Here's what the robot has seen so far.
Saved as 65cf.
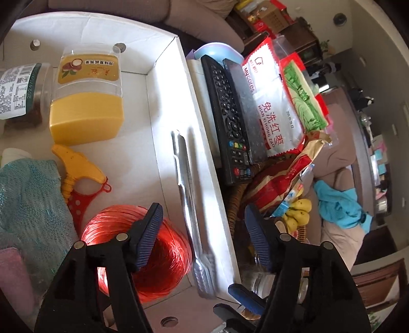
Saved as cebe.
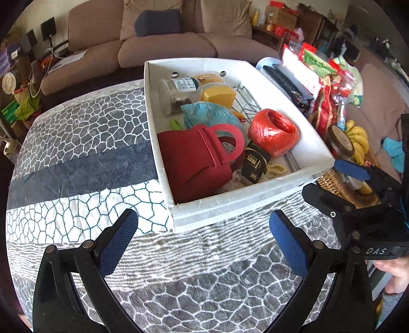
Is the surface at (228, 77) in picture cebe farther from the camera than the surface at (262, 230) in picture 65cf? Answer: yes
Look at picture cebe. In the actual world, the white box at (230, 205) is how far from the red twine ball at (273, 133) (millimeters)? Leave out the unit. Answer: 166
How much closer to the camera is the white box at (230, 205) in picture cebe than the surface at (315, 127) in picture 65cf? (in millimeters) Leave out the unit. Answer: 83
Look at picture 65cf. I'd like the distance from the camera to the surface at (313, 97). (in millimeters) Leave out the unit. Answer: 237
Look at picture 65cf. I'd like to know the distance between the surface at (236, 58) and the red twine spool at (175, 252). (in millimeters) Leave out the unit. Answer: 339
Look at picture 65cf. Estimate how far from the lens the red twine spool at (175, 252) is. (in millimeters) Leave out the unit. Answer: 118
